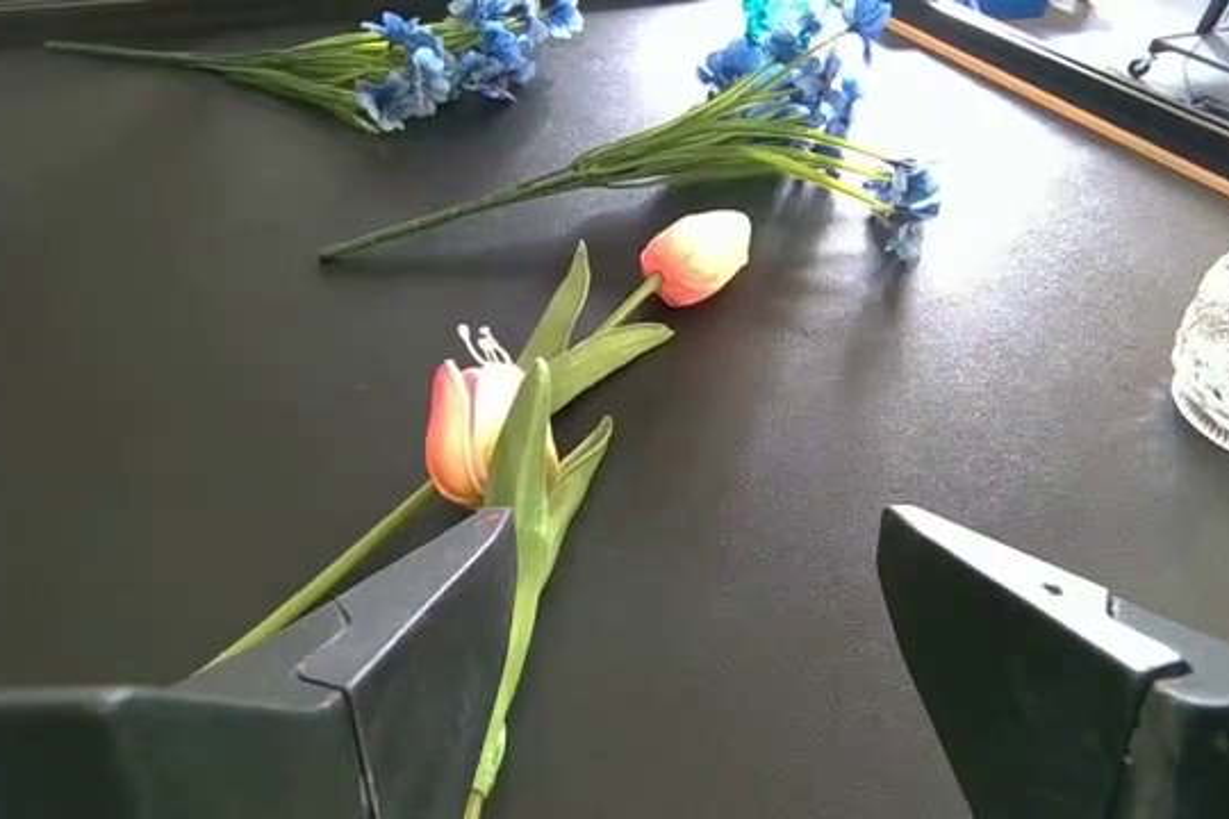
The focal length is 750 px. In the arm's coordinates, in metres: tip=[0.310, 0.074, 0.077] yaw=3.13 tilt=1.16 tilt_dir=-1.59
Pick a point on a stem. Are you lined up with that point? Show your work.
Stem: pixel (369, 542)
Spot straight below the gripper: (680, 785)
Offset right in the image ≈ -0.090 m
Offset up in the image ≈ 0.064 m
Image right, in the arm's axes = (cos(yaw), sin(yaw)) = (cos(3.13), sin(3.13)) = (-1.000, 0.012)
Image up, in the arm's axes = (-sin(yaw), cos(yaw)) = (-0.012, -1.000)
Move = offset right · image right + offset up · image up = -0.090 · (-1.000, 0.012) + 0.064 · (-0.012, -1.000) = (0.089, -0.065) m
Goal = tip + move = (0.310, 0.074) + (0.089, -0.065) = (0.399, 0.009) m
Distance to move = √(0.089² + (-0.065)²) = 0.110 m
Lined up (within 0.02 m)? 0.110 ≥ 0.02, so no
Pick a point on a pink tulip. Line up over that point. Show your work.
Pink tulip: pixel (695, 253)
Spot straight below the gripper: (680, 785)
Offset right in the image ≈ 0.012 m
Offset up in the image ≈ 0.192 m
Image right, in the arm's axes = (cos(yaw), sin(yaw)) = (cos(3.13), sin(3.13)) = (-1.000, 0.012)
Image up, in the arm's axes = (-sin(yaw), cos(yaw)) = (-0.012, -1.000)
Move = offset right · image right + offset up · image up = 0.012 · (-1.000, 0.012) + 0.192 · (-0.012, -1.000) = (-0.014, -0.192) m
Goal = tip + move = (0.310, 0.074) + (-0.014, -0.192) = (0.296, -0.118) m
Distance to move = √((-0.014)² + (-0.192)²) = 0.193 m
Lined up before moving (within 0.02 m)? 0.193 ≥ 0.02, so no
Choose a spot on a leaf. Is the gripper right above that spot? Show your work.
Leaf: pixel (572, 285)
Spot straight below the gripper: (680, 785)
Offset right in the image ≈ -0.036 m
Offset up in the image ≈ 0.171 m
Image right, in the arm's axes = (cos(yaw), sin(yaw)) = (cos(3.13), sin(3.13)) = (-1.000, 0.012)
Image up, in the arm's axes = (-sin(yaw), cos(yaw)) = (-0.012, -1.000)
Move = offset right · image right + offset up · image up = -0.036 · (-1.000, 0.012) + 0.171 · (-0.012, -1.000) = (0.034, -0.171) m
Goal = tip + move = (0.310, 0.074) + (0.034, -0.171) = (0.344, -0.097) m
Distance to move = √(0.034² + (-0.171)²) = 0.174 m
Lined up (within 0.02 m)? 0.174 ≥ 0.02, so no
